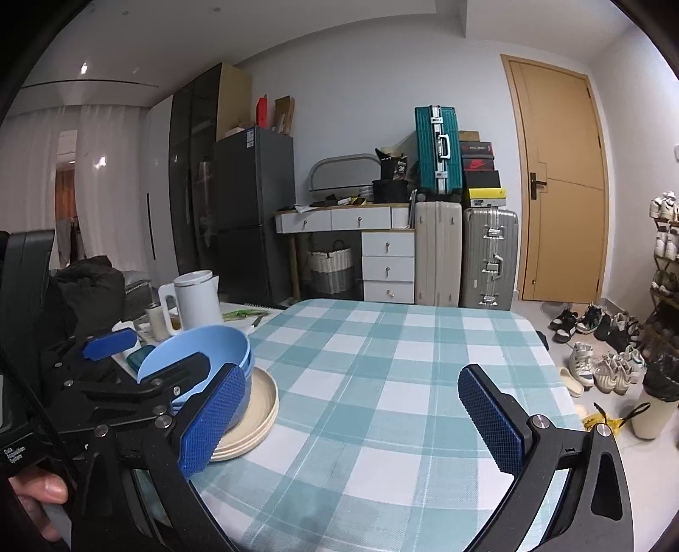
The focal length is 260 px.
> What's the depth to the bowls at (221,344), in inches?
Looks like 14.0 in.
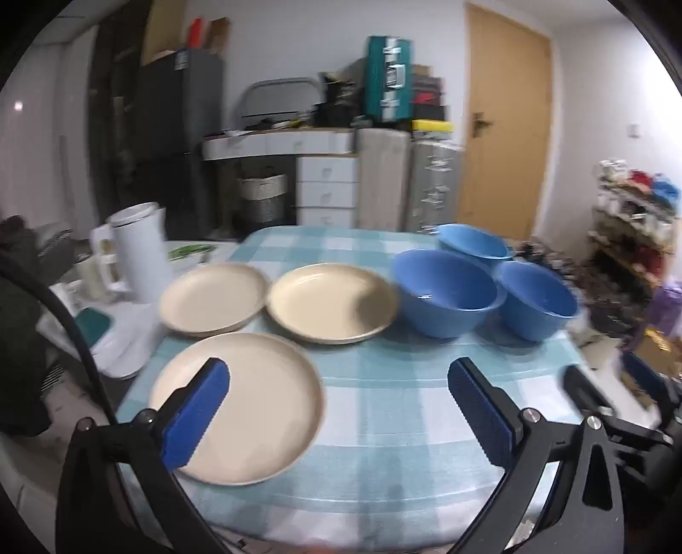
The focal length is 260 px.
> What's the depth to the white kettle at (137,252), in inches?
Looks like 18.8 in.
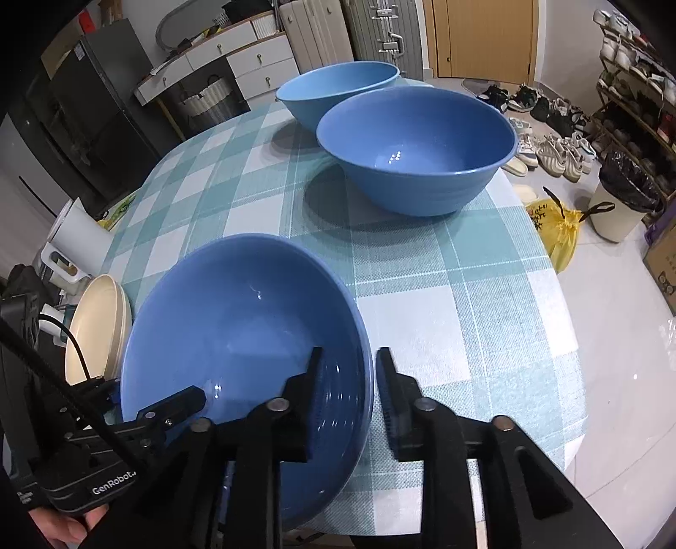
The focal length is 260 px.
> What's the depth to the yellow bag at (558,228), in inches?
Looks like 18.9 in.
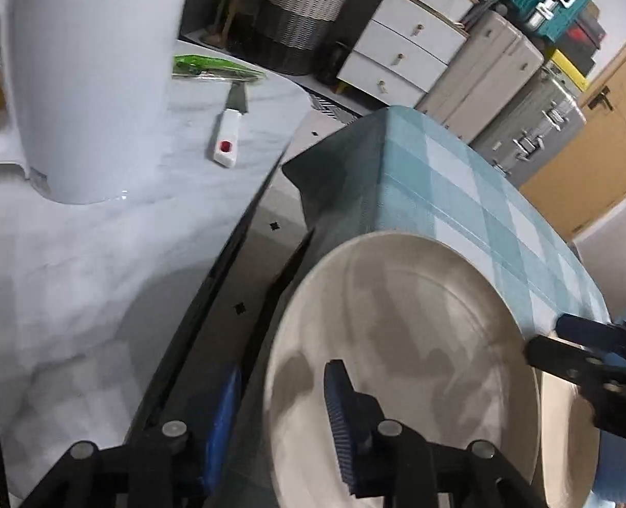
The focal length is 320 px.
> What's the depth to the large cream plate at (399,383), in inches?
Looks like 6.2 in.
